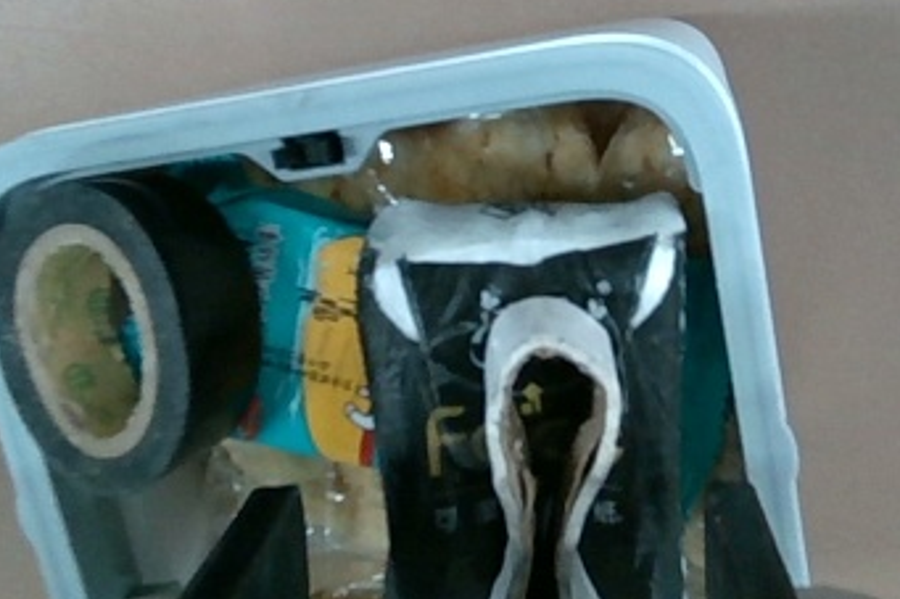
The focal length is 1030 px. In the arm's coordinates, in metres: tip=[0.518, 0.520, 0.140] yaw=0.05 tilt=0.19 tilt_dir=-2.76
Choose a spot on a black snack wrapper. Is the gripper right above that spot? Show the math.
Black snack wrapper: pixel (431, 444)
Going straight down, the gripper lands at: (504, 526)
Offset right in the image ≈ -0.011 m
Offset up in the image ≈ 0.014 m
Image right, in the arm's axes = (cos(yaw), sin(yaw)) = (cos(0.05), sin(0.05)) = (0.999, 0.050)
Image up, in the arm's axes = (-sin(yaw), cos(yaw)) = (-0.050, 0.999)
Move = offset right × image right + offset up × image up = -0.011 × (0.999, 0.050) + 0.014 × (-0.050, 0.999) = (-0.012, 0.013) m
Goal = tip + move = (0.518, 0.520) + (-0.012, 0.013) = (0.506, 0.533) m
Length of the move = √((-0.012)² + 0.013²) = 0.018 m
Lined up (within 0.02 m)? 0.018 < 0.02, so yes
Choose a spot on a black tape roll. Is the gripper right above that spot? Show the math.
Black tape roll: pixel (104, 320)
Going straight down, the gripper lands at: (504, 526)
Offset right in the image ≈ -0.085 m
Offset up in the image ≈ 0.022 m
Image right, in the arm's axes = (cos(yaw), sin(yaw)) = (cos(0.05), sin(0.05)) = (0.999, 0.050)
Image up, in the arm's axes = (-sin(yaw), cos(yaw)) = (-0.050, 0.999)
Move = offset right × image right + offset up × image up = -0.085 × (0.999, 0.050) + 0.022 × (-0.050, 0.999) = (-0.086, 0.018) m
Goal = tip + move = (0.518, 0.520) + (-0.086, 0.018) = (0.432, 0.538) m
Length of the move = √((-0.086)² + 0.018²) = 0.088 m
Lined up (within 0.02 m)? 0.088 ≥ 0.02, so no
